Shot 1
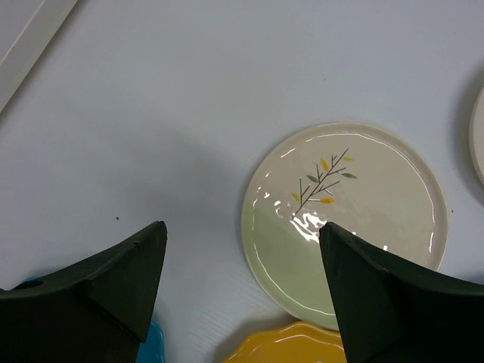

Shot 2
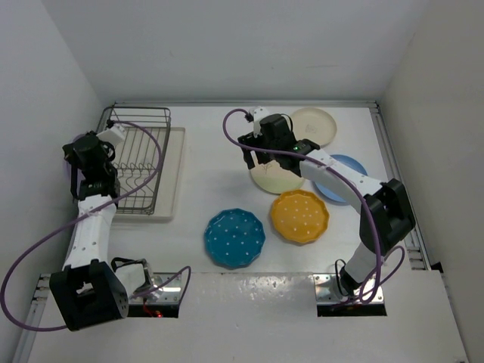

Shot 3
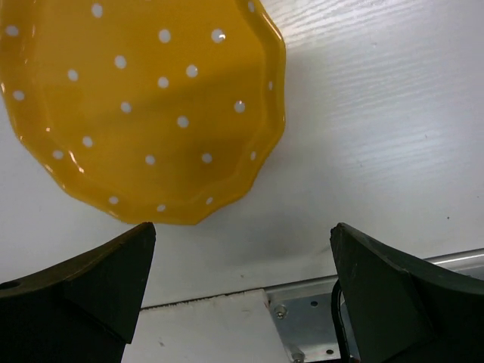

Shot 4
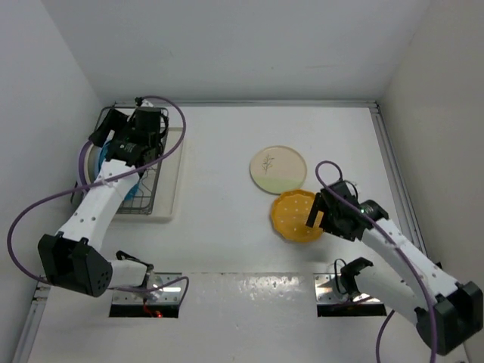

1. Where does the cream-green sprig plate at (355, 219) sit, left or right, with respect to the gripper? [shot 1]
Looks like right.
